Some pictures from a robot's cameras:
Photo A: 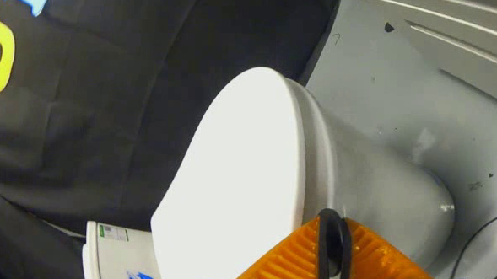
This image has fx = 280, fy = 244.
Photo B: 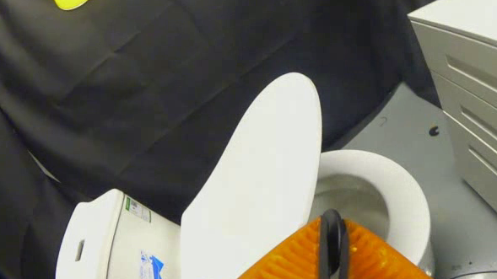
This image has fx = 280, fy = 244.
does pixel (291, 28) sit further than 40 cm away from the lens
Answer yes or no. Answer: Yes.
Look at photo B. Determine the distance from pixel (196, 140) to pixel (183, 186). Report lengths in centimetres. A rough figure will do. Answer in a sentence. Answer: They're about 24 cm apart.
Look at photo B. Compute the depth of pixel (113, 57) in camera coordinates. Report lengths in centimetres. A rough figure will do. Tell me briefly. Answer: Close to 89 cm.
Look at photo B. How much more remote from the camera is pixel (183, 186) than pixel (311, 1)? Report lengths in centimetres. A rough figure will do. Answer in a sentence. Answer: I'd say 24 cm.
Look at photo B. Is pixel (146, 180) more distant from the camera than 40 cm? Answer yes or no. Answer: Yes.
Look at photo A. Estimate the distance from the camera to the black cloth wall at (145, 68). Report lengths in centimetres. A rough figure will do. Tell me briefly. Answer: 89 cm.
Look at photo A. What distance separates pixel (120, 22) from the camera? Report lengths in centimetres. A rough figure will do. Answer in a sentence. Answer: It's about 79 cm away.
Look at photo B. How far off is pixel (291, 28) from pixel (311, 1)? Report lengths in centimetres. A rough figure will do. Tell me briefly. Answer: About 15 cm, straight-line.
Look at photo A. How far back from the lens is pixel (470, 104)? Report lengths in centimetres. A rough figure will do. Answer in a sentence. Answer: It's roughly 40 cm from the lens.
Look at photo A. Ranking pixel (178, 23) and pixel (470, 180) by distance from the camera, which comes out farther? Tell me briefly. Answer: Pixel (178, 23), I'd say.
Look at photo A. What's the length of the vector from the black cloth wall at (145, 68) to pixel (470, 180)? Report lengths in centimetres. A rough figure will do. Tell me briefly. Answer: Roughly 99 cm.
